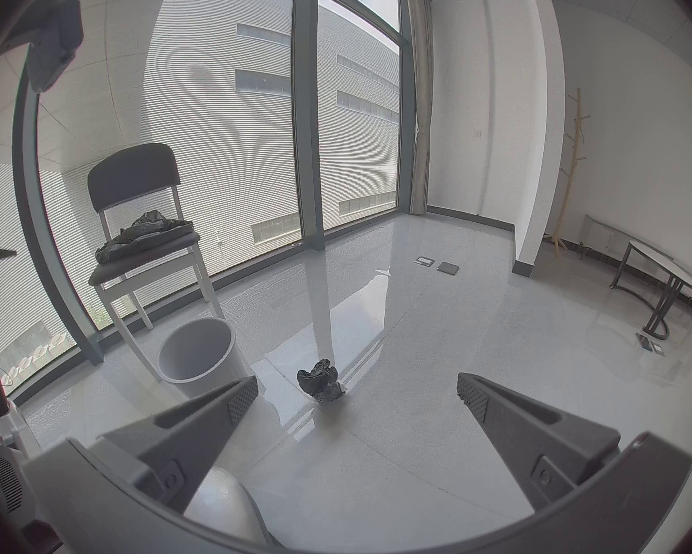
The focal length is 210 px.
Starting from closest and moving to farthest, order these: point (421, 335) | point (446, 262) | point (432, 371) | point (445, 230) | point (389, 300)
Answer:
point (432, 371)
point (421, 335)
point (389, 300)
point (446, 262)
point (445, 230)

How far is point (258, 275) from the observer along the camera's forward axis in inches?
49.44

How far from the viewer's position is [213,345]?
572 millimetres

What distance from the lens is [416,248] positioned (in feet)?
5.133

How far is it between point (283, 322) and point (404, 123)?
2.452 m

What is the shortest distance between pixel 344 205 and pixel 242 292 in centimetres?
117.6

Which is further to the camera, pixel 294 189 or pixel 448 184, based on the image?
pixel 448 184

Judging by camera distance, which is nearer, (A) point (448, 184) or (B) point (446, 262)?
(B) point (446, 262)

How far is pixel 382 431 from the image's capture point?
491 mm

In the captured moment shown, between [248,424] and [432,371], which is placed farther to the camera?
[432,371]

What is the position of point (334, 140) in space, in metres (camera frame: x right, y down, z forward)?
(-0.101, -1.073, 1.462)

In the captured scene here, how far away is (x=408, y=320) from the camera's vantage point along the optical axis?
34.49 inches

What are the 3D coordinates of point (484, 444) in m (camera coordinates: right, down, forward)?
(0.375, 0.463, 0.408)

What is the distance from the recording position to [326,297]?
1041 mm

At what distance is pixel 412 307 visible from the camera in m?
0.955

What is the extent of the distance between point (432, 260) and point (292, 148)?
1221 millimetres

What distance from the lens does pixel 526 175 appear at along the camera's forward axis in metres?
1.662

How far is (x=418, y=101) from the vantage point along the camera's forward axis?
5.918 feet

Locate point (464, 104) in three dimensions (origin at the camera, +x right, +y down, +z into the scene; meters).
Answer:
(1.321, -1.950, 1.723)

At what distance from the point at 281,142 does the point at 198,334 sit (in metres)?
1.212

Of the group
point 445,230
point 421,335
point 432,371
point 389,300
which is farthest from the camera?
point 445,230

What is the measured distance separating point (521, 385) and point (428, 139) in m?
2.472

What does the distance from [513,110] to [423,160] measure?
1.195 meters
